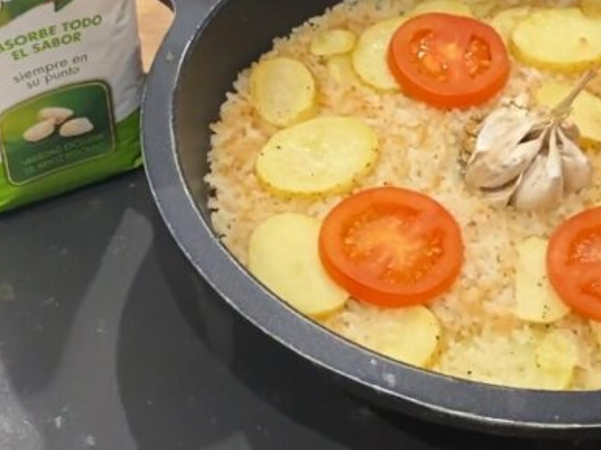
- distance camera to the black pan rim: 0.588 metres.
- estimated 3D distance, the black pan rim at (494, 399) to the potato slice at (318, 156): 0.206 metres.
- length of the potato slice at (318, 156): 0.058 metres.
